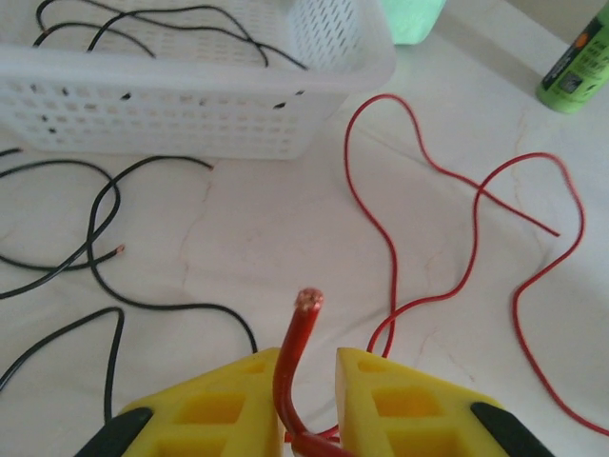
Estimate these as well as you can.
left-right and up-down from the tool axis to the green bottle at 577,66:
26.3 centimeters right, 5.8 centimeters up
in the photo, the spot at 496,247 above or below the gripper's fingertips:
above
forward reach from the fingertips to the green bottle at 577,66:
32.9 centimeters
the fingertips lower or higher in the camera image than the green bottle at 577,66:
lower
